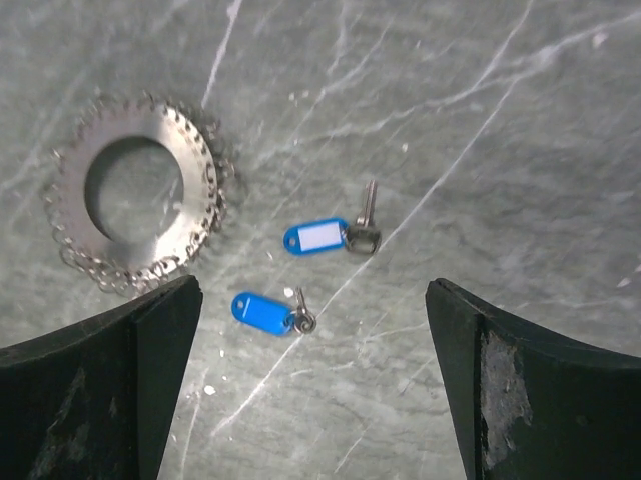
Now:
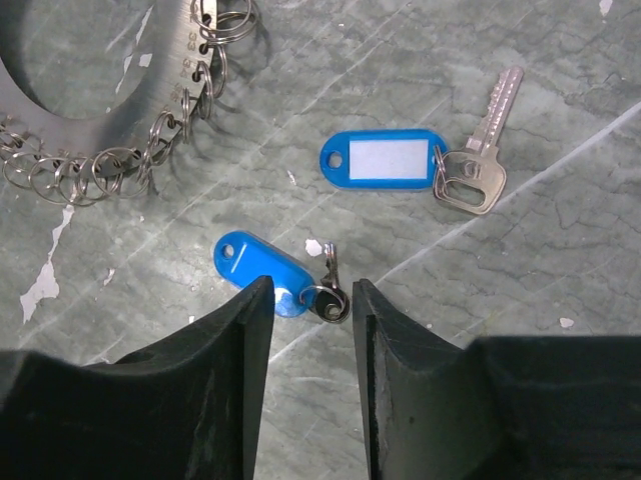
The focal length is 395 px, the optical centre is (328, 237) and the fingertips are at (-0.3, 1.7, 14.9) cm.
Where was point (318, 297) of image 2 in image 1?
[296, 319]
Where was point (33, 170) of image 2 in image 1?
[112, 280]
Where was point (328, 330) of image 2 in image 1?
[305, 339]
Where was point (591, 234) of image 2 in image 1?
[428, 254]
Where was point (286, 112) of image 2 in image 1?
[261, 221]
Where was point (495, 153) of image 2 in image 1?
[372, 223]
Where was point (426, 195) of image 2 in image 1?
[343, 251]
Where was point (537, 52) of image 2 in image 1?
[380, 172]
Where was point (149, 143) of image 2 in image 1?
[185, 250]
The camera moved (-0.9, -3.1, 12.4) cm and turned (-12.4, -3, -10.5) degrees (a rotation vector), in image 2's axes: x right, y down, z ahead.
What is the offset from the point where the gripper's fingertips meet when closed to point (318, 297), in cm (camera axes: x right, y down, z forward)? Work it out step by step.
In image 1: (296, 319)
Lens distortion: small
Corrected for the turn = (296, 319) rotated by (12.4, 3, 10.5) degrees = (311, 228)
Disparity in y = 228 - 297 = -69 px
Pixels from centre = 228 - 237 = -9 px
Depth = (focal length * move down - pixels from centre * move ahead) / disparity = (395 * (-3.1) - (-9) * 12.4) / (-69) = (-1224.5 - (-111.6)) / (-69) = -1112.9 / (-69) = 16.1 cm
Right of the camera = (x - centre x) * depth / focal length = (318 - 328) * 16.1 / 395 = -0.4 cm
Down from the camera = (y - centre y) * depth / focal length = (297 - 237) * 16.1 / 395 = 2.4 cm
From the fingertips = (right, down, depth) - fingertips = (-0.4, 2.4, 16.1) - (-0.3, 1.7, 14.9) = (-0.1, 0.7, 1.2) cm
Between the fingers? maybe
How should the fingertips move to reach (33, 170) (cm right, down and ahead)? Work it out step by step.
In image 1: (112, 280)
Lens distortion: small
Corrected for the turn = (112, 280) rotated by (12.4, 3, 10.5) degrees = (140, 157)
Disparity in x = 140 - 33 = 107 px
Pixels from centre = 140 - 328 = -188 px
Depth = (focal length * move right - pixels from centre * move ahead) / disparity = (395 * (-0.9) - (-188) * 12.4) / 107 = (-355.5 - (-2331.2)) / 107 = 1975.7 / 107 = 18.5 cm
Right of the camera: about -14.0 cm
Down from the camera: about -3.2 cm
From the fingertips = (right, down, depth) - fingertips = (-14.0, -3.2, 18.5) - (-0.3, 1.7, 14.9) = (-13.7, -4.9, 3.6) cm
Between the fingers? no
